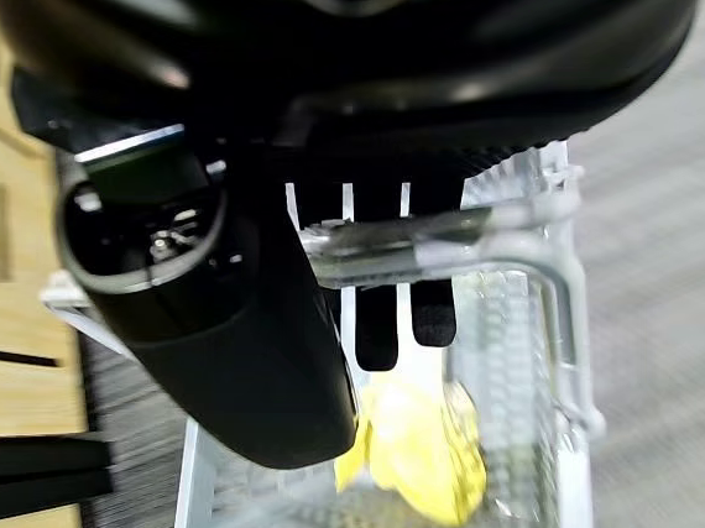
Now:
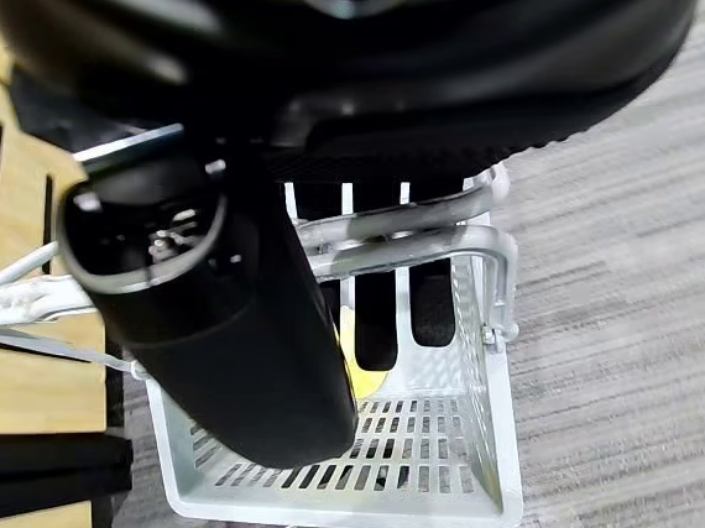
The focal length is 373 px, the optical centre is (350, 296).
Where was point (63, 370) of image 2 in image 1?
[41, 375]
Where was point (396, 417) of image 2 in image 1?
hidden
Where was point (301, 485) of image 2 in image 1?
hidden
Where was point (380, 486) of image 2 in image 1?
hidden
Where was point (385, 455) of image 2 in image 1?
hidden
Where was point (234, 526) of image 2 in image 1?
hidden
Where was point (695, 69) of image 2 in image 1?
hidden
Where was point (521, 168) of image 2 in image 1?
hidden
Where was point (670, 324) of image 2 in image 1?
hidden
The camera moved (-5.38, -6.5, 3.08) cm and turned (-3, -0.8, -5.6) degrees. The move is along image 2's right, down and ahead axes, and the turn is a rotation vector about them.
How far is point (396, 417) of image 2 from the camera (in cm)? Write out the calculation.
Match in image 1: hidden, so can't triangulate
Depth by eye ≈ 42.6 cm
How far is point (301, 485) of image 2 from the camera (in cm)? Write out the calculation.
Match in image 1: hidden, so can't triangulate
Depth by eye ≈ 30.9 cm
